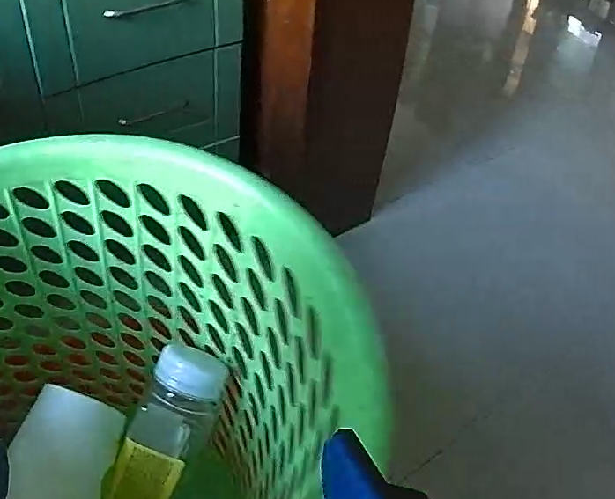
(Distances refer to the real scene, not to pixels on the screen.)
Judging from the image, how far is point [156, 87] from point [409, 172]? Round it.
0.91m.

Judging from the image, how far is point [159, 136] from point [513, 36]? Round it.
2.47m.

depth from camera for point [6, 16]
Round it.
0.64m.

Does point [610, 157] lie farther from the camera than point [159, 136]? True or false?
True.

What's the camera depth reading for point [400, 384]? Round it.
1.08m.

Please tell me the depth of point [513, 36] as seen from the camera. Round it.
2.71m.

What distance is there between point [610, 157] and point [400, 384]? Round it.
1.50m.

